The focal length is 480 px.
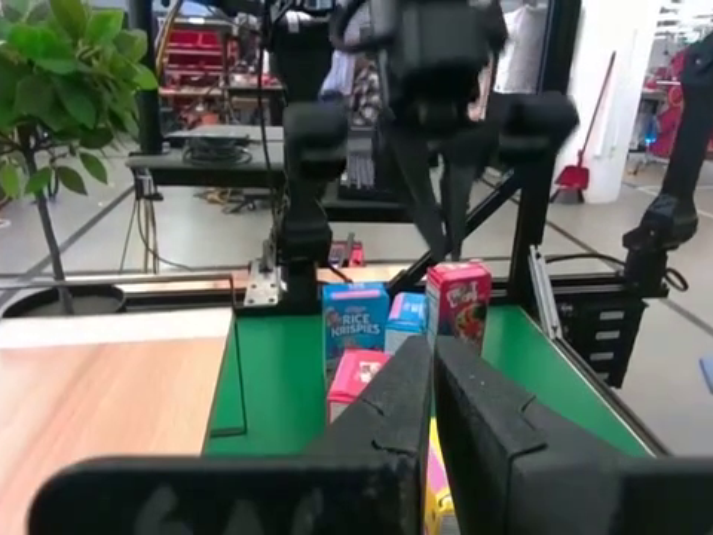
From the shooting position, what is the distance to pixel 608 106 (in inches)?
152.85

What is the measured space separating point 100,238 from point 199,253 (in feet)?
2.94

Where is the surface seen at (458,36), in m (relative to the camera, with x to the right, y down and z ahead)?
(0.054, -0.122, 0.252)

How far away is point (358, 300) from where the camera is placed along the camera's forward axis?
1.746ft

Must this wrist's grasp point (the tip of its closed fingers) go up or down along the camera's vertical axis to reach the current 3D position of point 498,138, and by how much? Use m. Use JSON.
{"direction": "up", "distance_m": 0.103}

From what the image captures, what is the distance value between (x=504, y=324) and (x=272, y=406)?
14.58 inches

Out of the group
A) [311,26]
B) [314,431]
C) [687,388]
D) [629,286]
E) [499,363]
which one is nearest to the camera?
[314,431]

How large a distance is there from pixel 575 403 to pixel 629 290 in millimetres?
342

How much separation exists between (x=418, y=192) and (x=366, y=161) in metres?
0.04

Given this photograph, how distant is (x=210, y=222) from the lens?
11.442 ft

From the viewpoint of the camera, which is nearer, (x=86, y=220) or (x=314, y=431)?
(x=314, y=431)

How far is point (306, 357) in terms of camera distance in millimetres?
639

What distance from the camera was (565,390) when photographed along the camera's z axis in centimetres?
57.6

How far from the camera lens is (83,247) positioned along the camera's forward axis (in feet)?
10.49

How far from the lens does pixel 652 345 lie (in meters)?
2.29

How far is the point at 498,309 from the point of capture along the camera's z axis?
0.77m

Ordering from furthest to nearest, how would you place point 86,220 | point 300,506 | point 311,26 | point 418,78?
point 86,220, point 311,26, point 418,78, point 300,506

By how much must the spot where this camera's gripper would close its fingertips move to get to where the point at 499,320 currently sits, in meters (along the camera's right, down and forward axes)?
(0.206, 0.062, 0.628)

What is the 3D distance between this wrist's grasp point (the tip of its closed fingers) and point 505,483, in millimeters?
51

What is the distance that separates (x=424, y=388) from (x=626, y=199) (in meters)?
5.19

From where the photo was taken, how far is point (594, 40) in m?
3.69

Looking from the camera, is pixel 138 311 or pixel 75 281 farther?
pixel 138 311

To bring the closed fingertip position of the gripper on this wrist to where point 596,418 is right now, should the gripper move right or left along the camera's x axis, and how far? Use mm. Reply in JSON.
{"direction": "right", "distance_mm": 257}

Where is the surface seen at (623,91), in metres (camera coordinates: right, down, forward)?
(2.203, -1.455, 3.830)

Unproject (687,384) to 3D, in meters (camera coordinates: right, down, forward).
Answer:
(1.447, 0.511, 1.997)

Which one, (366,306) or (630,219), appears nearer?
(366,306)

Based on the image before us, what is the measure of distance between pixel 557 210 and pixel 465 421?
445.3cm
